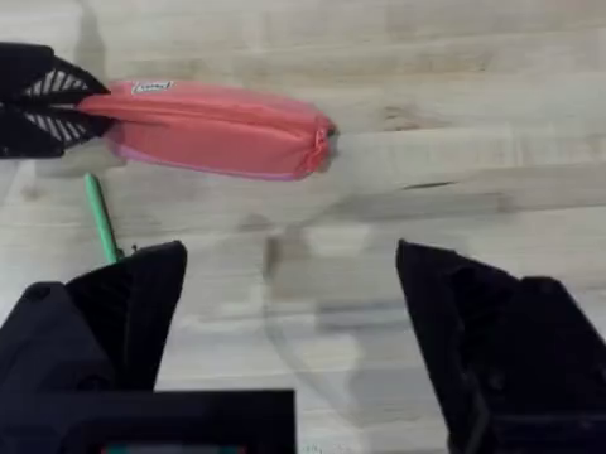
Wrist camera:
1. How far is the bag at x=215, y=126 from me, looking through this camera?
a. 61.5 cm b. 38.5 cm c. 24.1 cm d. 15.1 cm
b
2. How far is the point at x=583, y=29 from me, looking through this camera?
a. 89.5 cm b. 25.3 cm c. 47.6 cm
c
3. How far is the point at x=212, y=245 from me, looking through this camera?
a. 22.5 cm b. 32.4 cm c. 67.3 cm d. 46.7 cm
d
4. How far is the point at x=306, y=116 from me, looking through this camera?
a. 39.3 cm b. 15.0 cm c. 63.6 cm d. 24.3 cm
a
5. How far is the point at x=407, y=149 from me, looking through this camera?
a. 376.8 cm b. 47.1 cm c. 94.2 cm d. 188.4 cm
b
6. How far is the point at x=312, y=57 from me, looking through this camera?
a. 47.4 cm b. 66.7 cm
a
